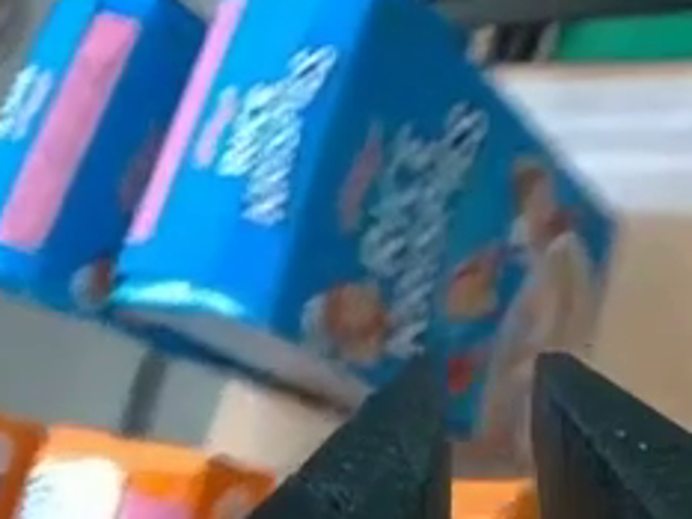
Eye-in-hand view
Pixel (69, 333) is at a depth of 1895mm.
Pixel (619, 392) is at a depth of 92mm.
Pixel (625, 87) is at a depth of 276mm.
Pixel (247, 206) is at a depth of 166mm.
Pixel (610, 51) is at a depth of 456mm.
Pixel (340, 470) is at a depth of 76mm.
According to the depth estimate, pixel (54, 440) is 173mm from the camera.
